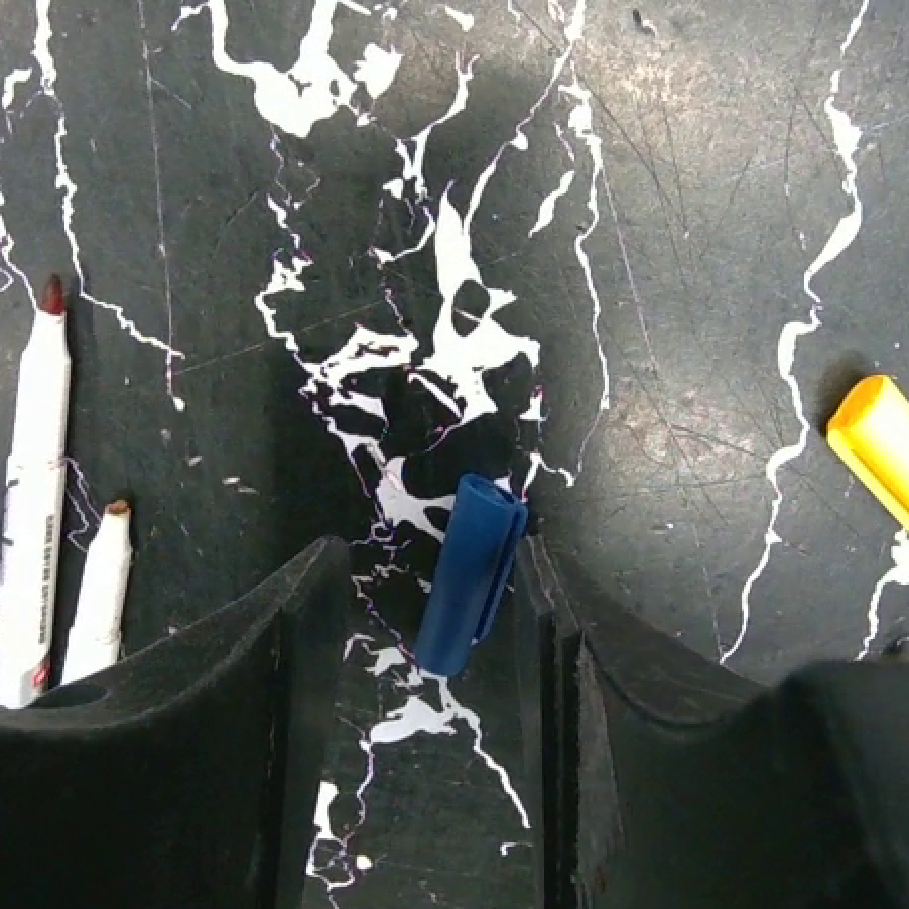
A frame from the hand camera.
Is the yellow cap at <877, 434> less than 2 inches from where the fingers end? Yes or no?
No.
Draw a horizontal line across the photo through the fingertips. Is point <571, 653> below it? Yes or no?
Yes.
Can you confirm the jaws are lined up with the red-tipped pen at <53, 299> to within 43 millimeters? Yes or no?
No.
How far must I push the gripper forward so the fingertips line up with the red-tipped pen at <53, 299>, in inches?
1.1 inches.
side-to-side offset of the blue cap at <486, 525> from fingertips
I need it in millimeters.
11 millimeters right.
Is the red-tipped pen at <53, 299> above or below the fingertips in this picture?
Above.
